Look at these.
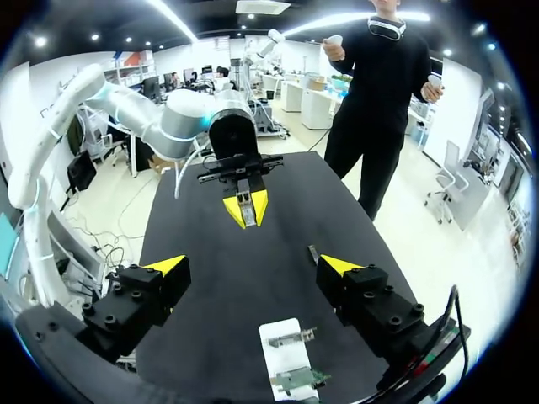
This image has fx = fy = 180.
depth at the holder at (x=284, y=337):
0.24 meters
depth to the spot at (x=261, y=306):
0.32 meters
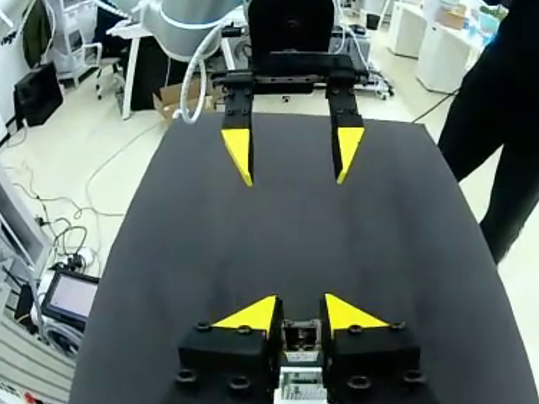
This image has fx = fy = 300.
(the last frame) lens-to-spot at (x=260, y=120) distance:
0.73 meters
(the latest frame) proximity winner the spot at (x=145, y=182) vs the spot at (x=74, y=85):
The spot at (x=145, y=182)
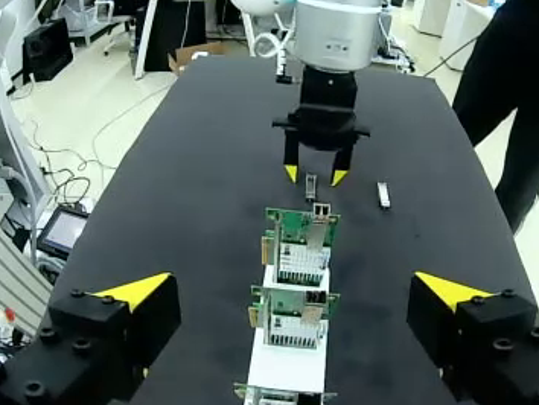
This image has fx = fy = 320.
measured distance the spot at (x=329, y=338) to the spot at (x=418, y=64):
3.00 meters
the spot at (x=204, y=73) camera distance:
0.75 meters
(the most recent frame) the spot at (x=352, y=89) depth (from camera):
0.38 meters
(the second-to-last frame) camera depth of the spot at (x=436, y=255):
0.45 meters
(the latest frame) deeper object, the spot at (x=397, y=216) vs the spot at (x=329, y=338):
The spot at (x=397, y=216)
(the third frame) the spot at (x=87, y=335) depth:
0.07 meters
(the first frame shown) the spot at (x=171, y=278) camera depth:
0.09 meters
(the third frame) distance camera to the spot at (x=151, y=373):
0.31 meters
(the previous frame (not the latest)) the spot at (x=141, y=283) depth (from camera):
0.44 meters
